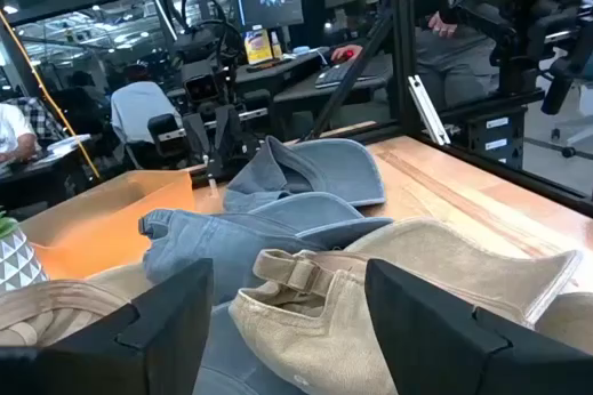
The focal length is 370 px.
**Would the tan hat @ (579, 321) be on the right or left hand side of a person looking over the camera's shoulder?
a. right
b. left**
a

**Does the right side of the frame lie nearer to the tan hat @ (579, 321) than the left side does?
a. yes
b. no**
a

